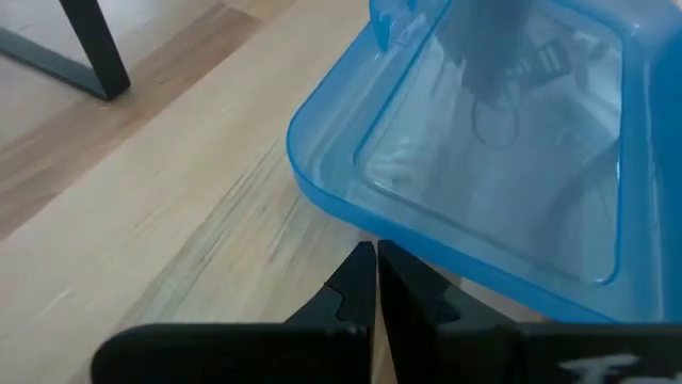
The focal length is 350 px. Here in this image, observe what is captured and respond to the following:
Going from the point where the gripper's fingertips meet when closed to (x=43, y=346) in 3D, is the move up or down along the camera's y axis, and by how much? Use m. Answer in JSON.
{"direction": "down", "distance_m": 0.021}

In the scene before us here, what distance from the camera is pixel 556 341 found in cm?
3.5

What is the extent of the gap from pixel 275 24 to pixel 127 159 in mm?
114

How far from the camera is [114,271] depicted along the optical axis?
105mm

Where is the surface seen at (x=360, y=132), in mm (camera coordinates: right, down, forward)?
(7, -26, 144)

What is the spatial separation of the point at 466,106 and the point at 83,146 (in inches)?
6.34

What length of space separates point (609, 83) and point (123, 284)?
24.9 cm

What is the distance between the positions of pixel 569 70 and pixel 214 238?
20.4 centimetres

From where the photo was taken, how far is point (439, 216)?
5.12 inches

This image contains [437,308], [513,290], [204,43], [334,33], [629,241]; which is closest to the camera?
[437,308]

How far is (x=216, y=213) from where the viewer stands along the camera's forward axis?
122 millimetres

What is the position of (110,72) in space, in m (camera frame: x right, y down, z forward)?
(-0.091, -0.048, 0.133)

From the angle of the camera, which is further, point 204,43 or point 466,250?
point 204,43

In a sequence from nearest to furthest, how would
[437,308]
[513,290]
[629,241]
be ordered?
1. [437,308]
2. [513,290]
3. [629,241]

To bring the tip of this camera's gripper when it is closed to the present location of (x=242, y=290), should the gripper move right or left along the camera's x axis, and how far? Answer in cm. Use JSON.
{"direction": "left", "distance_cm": 4.2}

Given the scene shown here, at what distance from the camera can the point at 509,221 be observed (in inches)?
5.31

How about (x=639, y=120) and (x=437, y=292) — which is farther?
(x=639, y=120)

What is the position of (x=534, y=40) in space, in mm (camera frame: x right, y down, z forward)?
(111, -91, 200)

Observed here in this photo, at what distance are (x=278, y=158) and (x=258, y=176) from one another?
0.040ft

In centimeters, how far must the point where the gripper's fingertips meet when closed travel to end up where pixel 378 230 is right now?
1.2

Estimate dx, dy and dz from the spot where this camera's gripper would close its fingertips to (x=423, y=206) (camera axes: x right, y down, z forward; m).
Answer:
(0.020, -0.015, 0.022)

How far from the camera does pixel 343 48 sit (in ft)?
0.63

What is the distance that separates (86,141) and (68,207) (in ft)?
0.10

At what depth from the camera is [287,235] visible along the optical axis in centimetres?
12.3

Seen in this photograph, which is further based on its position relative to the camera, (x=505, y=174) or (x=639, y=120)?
(x=639, y=120)

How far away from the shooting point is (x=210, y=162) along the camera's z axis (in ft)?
0.44

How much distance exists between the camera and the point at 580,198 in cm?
14.7
